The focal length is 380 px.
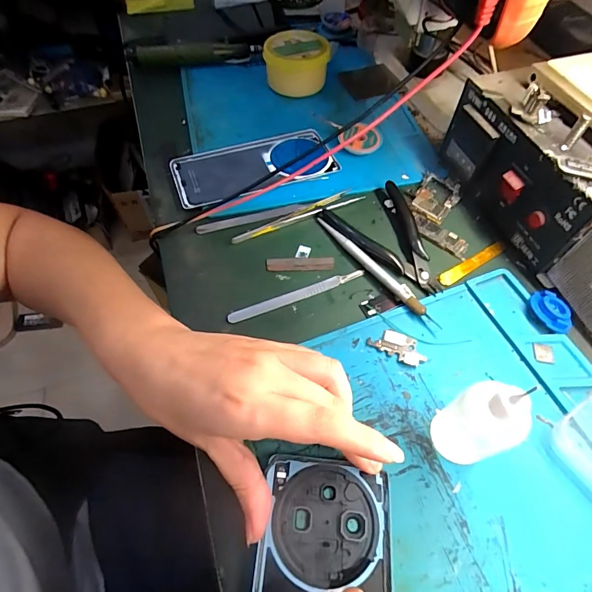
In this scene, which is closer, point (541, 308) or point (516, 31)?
point (516, 31)

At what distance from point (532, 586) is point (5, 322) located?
1.34 meters

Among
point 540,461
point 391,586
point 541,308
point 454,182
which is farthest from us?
point 454,182

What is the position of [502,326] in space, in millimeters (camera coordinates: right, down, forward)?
(160, 24, 295)

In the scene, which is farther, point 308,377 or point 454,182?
point 454,182

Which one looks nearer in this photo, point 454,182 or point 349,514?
point 349,514

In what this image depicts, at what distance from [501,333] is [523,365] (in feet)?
0.09

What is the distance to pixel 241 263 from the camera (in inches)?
13.04

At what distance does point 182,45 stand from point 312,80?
0.18 m

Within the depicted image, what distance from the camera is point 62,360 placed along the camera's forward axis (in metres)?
1.18

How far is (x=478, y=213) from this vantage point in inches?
14.26

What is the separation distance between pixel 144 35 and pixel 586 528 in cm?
69.3

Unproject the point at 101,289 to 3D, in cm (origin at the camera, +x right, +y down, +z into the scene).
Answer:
(-14.5, -0.5, 28.6)

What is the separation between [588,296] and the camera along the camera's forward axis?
0.961ft

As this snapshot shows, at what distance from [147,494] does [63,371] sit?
36.06 inches

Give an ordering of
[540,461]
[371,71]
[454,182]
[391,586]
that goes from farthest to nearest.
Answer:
[371,71], [454,182], [540,461], [391,586]

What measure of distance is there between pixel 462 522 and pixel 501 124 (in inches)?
11.51

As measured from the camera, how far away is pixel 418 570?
0.700 feet

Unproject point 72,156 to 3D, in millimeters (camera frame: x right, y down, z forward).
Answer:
(-837, -524, 1433)

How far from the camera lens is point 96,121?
1.33 meters

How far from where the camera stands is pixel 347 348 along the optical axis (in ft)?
0.94

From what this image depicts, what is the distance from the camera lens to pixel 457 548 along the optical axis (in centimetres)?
21.9

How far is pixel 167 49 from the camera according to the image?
1.586ft
